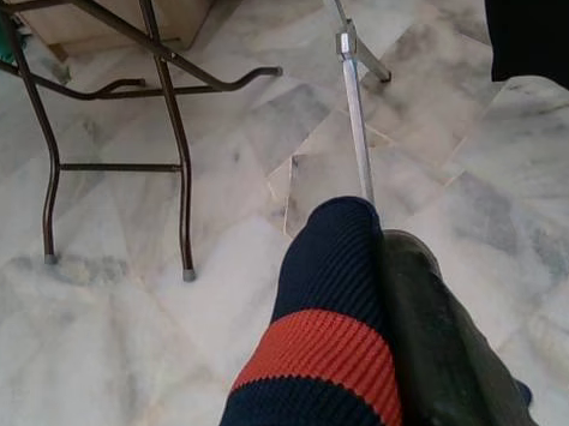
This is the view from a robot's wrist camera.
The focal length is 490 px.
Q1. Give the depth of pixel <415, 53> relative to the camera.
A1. Roughly 113.3 cm.

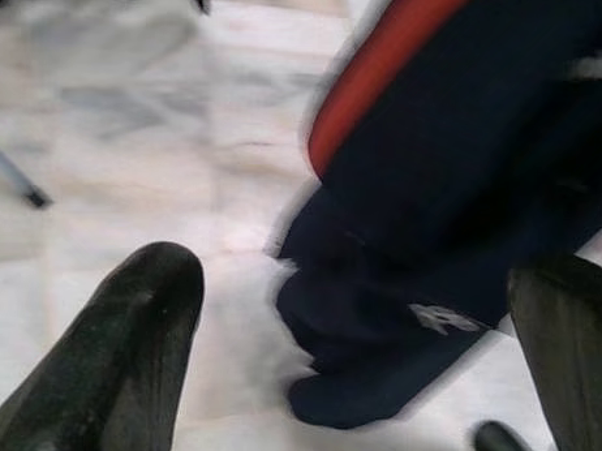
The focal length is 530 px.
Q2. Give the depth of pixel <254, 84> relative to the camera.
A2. Roughly 96.7 cm.

